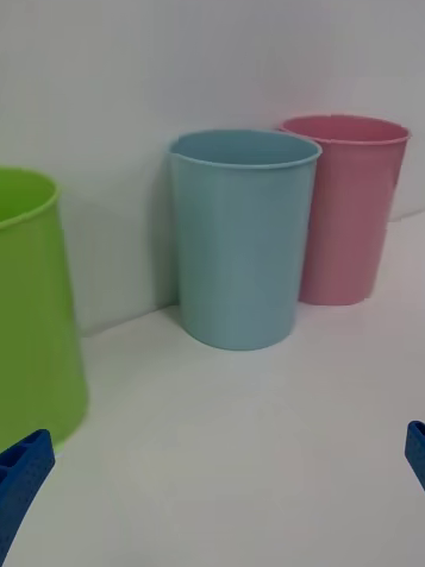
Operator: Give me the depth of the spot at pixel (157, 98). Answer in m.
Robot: 0.519 meters
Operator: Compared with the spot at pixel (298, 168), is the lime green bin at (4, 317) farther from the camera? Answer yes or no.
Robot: No
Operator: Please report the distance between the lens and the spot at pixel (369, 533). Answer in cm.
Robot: 35.3 centimeters
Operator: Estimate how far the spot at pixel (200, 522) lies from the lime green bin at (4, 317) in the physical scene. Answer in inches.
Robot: 8.7 inches
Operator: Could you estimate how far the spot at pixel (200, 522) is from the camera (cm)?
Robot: 36.9 centimeters
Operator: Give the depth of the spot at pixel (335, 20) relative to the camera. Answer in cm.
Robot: 61.0 centimeters
